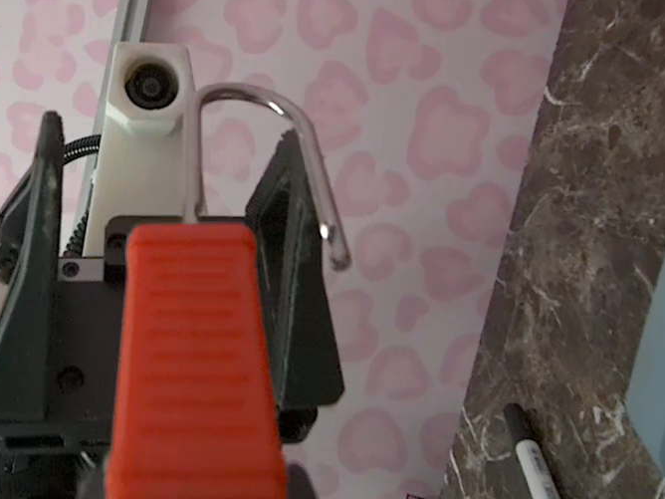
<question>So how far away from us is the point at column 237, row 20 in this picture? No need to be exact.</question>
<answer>I'd estimate 661 mm.</answer>
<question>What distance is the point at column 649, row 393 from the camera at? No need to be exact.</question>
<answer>Around 350 mm.</answer>
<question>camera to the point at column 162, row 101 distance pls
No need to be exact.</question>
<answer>Looks like 256 mm.</answer>
